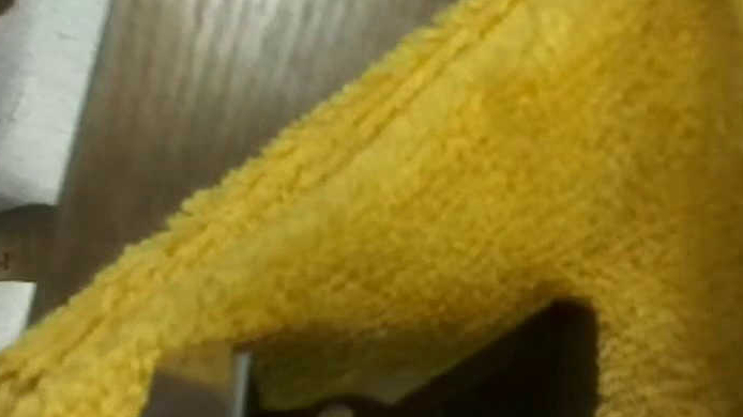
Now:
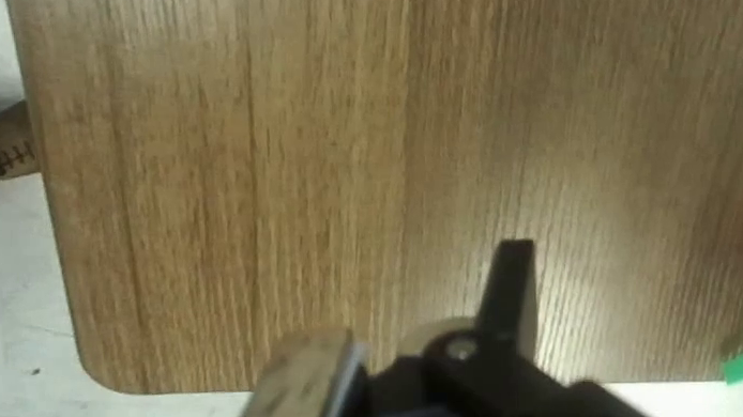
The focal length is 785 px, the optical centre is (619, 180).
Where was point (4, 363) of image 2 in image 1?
out of view
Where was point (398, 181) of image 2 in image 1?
out of view
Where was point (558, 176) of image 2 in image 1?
out of view
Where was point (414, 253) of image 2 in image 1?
out of view
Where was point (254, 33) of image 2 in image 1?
out of view
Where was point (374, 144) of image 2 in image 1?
out of view
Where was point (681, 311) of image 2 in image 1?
out of view
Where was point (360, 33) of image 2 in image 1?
out of view
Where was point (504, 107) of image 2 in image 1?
out of view
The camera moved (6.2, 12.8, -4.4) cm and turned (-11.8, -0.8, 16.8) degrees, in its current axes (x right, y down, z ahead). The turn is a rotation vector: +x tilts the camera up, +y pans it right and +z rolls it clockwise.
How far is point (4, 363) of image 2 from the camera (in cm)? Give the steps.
Match in image 1: out of view, so can't triangulate
Depth ~ 102.2 cm
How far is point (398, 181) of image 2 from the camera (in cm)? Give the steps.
Match in image 1: out of view, so can't triangulate
Depth ~ 25.6 cm
